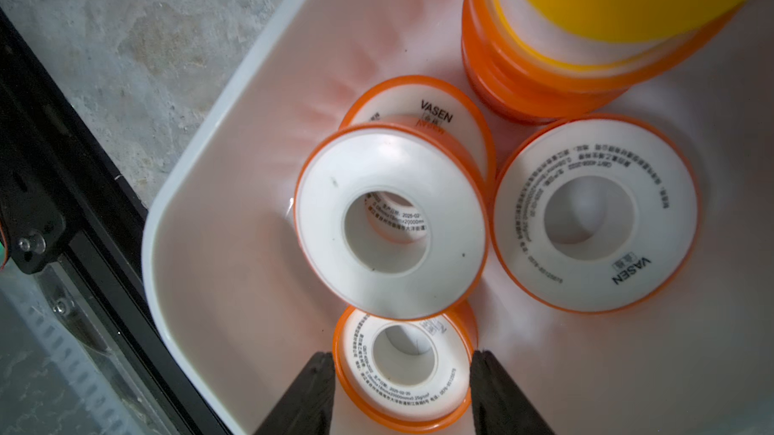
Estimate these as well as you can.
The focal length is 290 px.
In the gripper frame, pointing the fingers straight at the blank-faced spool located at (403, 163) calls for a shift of 0.002 meters to the right and 0.058 meters up.
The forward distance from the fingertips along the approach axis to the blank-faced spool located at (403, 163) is 0.024 meters.
